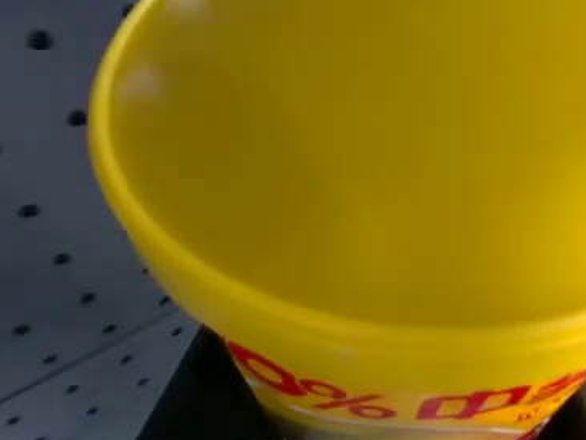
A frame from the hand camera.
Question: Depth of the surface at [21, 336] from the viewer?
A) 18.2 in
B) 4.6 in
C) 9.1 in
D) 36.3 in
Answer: C

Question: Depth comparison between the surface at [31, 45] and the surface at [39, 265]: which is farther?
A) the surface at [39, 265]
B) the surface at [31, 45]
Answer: A

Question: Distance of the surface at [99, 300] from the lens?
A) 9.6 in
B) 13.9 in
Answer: A

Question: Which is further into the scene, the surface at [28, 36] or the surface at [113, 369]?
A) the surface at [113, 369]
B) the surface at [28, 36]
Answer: A

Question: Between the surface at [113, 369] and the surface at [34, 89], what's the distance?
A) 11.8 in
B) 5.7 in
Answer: B

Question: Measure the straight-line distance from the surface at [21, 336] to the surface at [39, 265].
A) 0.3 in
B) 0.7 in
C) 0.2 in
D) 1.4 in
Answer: D

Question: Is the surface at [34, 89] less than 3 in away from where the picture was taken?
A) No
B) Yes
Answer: A

